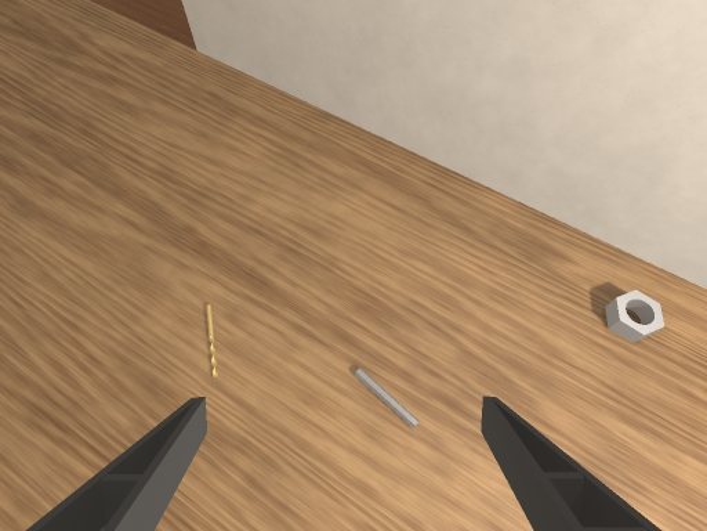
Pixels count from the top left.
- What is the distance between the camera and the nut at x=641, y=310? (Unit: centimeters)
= 41.7
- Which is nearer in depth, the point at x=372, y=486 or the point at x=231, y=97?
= point at x=372, y=486
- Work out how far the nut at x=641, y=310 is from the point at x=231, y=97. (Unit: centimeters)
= 50.5
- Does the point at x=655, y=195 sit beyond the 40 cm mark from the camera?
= yep
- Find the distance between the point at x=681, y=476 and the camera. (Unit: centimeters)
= 35.6
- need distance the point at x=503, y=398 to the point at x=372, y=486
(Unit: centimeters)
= 13.1
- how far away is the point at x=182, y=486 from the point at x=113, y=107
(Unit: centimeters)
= 44.0
